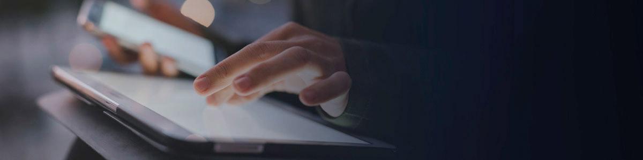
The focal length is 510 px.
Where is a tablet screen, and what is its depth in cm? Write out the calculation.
Location: (218, 117)
Edge pixels: (86, 74), (365, 142)
Size in the image = sqrt((365 - 86)**2 + (142 - 74)**2) = 287 px
Actual size ~ 25.4 cm
Depth = focal length * actual size / size in the image = 510 * 25.4 / 287 = 45.1 cm
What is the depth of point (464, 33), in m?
0.444
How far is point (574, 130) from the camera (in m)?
0.402
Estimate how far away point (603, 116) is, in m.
0.394
